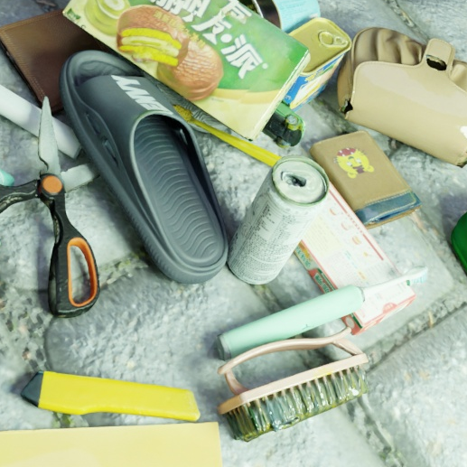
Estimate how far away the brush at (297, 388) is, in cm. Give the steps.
Edge pixels: (217, 410), (365, 353)
Real size across the line of sight ≈ 14.1 cm
Apparent size = √((365 - 217)² + (410 - 353)²) = 159 px
Focal length ≈ 830 px
Depth = focal length × real size / apparent size = 830 × 14.1 / 159 = 73.6 cm
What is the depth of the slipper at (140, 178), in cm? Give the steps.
Edge pixels: (81, 50), (219, 272)
Real size across the line of sight ≈ 25.7 cm
Apparent size = √((219 - 81)² + (272 - 50)²) = 261 px
Depth = focal length × real size / apparent size = 830 × 25.7 / 261 = 81.7 cm
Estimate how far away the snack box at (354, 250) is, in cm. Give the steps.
Edge pixels: (330, 186), (413, 300)
Real size across the line of sight ≈ 14.6 cm
Apparent size = √((413 - 330)² + (300 - 186)²) = 141 px
Depth = focal length × real size / apparent size = 830 × 14.6 / 141 = 85.9 cm
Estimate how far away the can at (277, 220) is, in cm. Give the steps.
Edge pixels: (311, 159), (242, 281)
Real size across the line of sight ≈ 13.2 cm
Apparent size = √((311 - 242)² + (281 - 159)²) = 140 px
Depth = focal length × real size / apparent size = 830 × 13.2 / 140 = 78.3 cm
